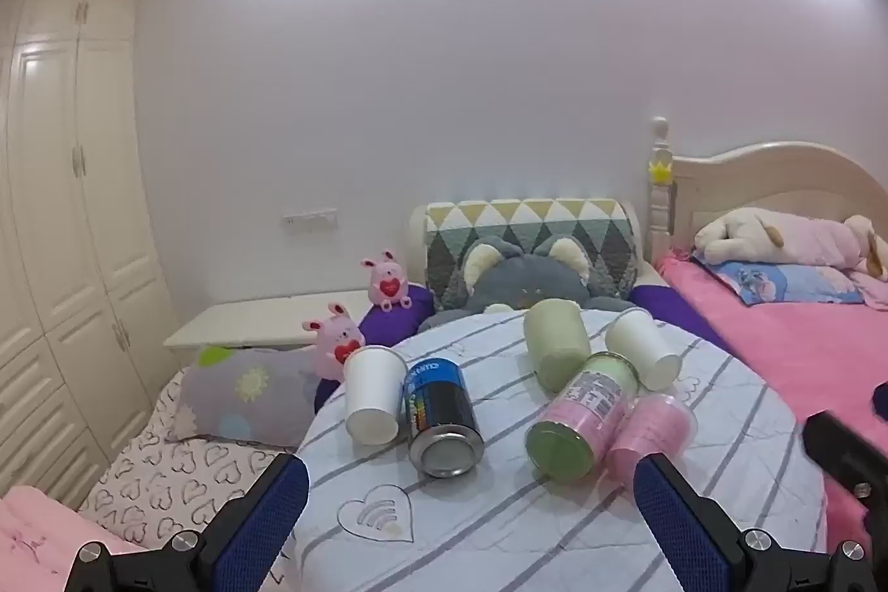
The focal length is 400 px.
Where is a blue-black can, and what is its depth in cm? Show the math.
Position in the image: (446, 446)
Endpoints: (407, 420), (474, 414)
Apparent size = sqrt((474 - 407)^2 + (420 - 414)^2) = 67 px
True size: about 5.8 cm
Depth = focal length * true size / apparent size = 400 * 5.8 / 67 = 34.6 cm
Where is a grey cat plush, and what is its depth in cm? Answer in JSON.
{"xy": [500, 278], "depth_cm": 107.4}
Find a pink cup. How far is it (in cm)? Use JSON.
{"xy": [660, 423], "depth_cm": 29.4}
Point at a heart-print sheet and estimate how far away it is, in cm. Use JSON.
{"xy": [158, 489], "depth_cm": 81.4}
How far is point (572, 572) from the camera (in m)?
0.240
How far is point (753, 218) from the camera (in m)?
1.035
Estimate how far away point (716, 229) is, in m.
1.126
